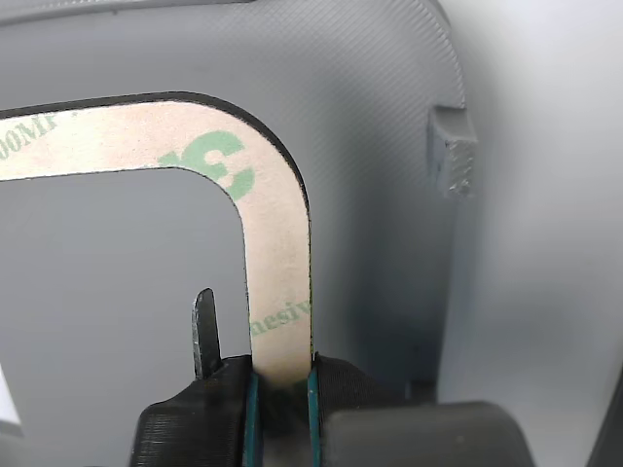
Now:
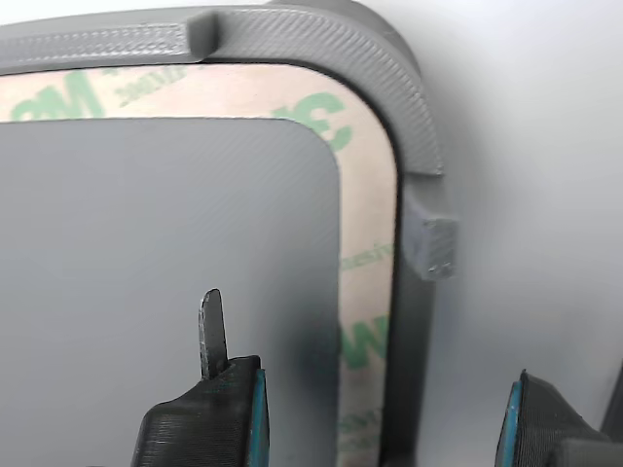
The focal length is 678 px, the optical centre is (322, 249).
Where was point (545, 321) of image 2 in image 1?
[568, 269]
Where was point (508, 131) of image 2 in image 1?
[532, 84]
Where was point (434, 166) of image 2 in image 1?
[458, 101]
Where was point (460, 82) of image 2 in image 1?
[488, 37]
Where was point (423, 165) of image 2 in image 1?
[449, 100]
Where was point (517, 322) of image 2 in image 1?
[541, 268]
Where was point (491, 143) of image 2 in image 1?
[516, 94]
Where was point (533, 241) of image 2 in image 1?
[556, 190]
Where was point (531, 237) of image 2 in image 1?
[554, 186]
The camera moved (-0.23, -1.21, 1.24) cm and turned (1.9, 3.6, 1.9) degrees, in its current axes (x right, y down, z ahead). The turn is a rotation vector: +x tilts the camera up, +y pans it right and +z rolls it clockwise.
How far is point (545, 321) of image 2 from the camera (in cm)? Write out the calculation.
In image 1: (568, 269)
Lens distortion: too large to triangulate
Depth ≈ 20.7 cm
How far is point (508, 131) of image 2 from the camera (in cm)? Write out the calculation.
In image 1: (532, 84)
Lens distortion: too large to triangulate
Depth ≈ 17.9 cm
